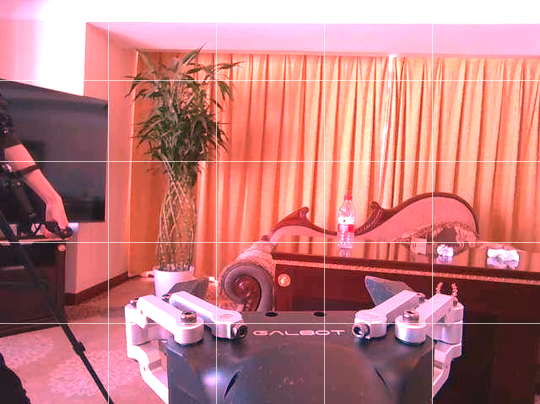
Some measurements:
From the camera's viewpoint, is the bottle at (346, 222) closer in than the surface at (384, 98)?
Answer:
Yes
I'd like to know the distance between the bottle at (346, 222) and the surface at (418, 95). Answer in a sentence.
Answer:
They're about 2.42 meters apart.
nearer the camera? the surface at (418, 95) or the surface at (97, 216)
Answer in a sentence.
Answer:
The surface at (97, 216) is nearer the lens.
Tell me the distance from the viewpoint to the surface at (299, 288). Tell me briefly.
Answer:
Roughly 1.15 meters from the viewpoint.
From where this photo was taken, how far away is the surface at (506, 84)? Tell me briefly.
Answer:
Roughly 3.05 meters.
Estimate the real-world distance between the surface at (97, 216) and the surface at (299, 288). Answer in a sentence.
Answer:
My estimate is 1.98 meters.
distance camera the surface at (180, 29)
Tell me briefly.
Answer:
Roughly 2.62 meters from the viewpoint.
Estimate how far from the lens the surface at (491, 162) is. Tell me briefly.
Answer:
3.06 meters from the camera.
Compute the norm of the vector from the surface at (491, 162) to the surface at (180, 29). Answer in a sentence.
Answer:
It's about 2.98 meters.
